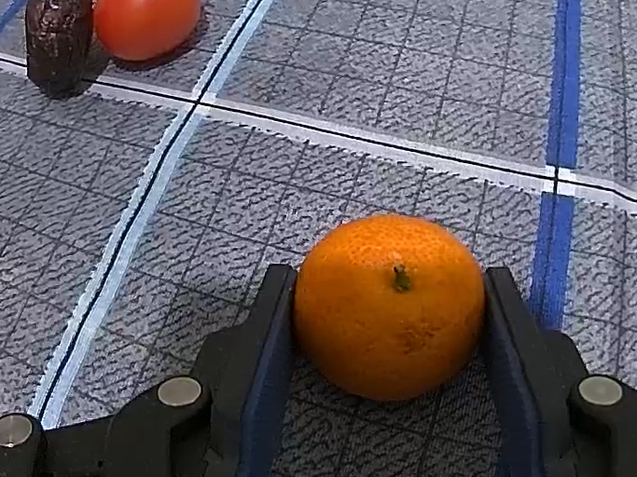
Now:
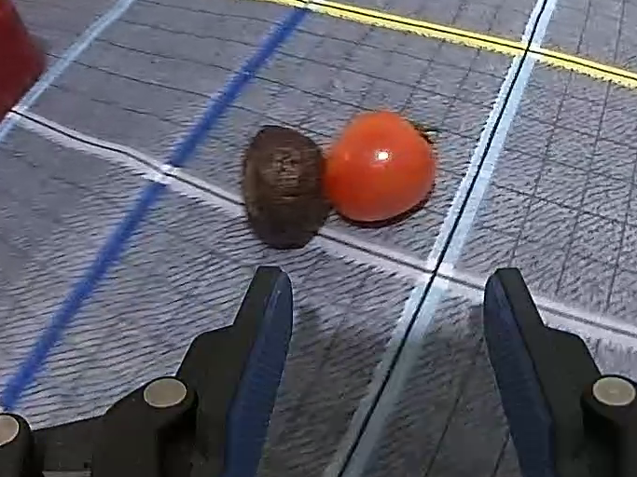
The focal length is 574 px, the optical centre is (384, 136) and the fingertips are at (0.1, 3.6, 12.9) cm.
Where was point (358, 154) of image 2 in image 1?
out of view
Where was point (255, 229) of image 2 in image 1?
[36, 82]
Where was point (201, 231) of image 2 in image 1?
out of view
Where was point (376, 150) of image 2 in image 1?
out of view
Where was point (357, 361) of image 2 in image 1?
[116, 188]
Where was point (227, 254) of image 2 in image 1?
[14, 110]
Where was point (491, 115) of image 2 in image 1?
out of view
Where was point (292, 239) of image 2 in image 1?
[66, 84]
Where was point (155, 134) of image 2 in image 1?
out of view
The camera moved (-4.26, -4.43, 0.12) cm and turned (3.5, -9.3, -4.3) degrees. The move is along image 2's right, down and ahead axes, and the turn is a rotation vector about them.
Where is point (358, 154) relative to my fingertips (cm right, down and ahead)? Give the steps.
In image 1: out of view, so can't triangulate
Depth by eye ≈ 16.6 cm
Right of the camera = (x - centre x) * depth / focal length = (358 - 384) * 16.6 / 574 = -0.8 cm
Down from the camera = (y - centre y) * depth / focal length = (154 - 136) * 16.6 / 574 = 0.5 cm
From the fingertips = (right, down, depth) - fingertips = (-0.8, 0.5, 16.6) - (0.1, 3.6, 12.9) = (-0.9, -3.1, 3.7) cm
If I closed now, would that point be between the fingertips? no
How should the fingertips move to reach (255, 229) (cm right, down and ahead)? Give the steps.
In image 1: (36, 82)
Lens distortion: too large to triangulate
Depth by eye ≈ 17.1 cm
Right of the camera ≈ -4.0 cm
Down from the camera ≈ 2.9 cm
From the fingertips = (right, down, depth) - fingertips = (-4.0, 2.9, 17.1) - (0.1, 3.6, 12.9) = (-4.1, -0.7, 4.2) cm
If I closed now, would that point be between the fingertips? no
